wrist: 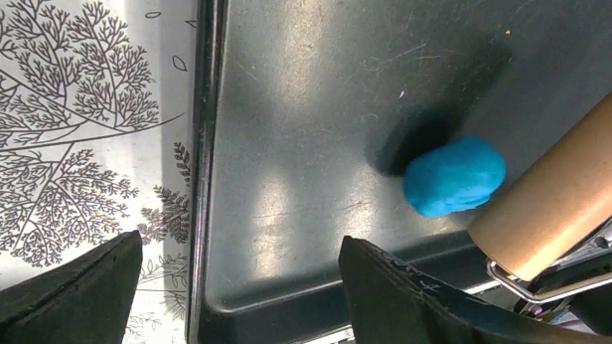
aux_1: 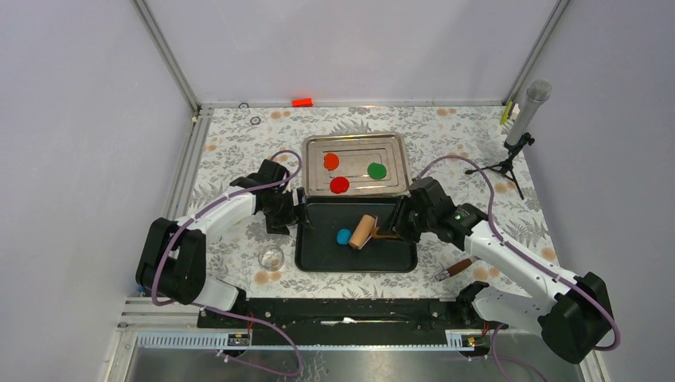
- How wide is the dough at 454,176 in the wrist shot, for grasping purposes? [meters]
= 0.034
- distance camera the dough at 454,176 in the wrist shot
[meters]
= 0.203
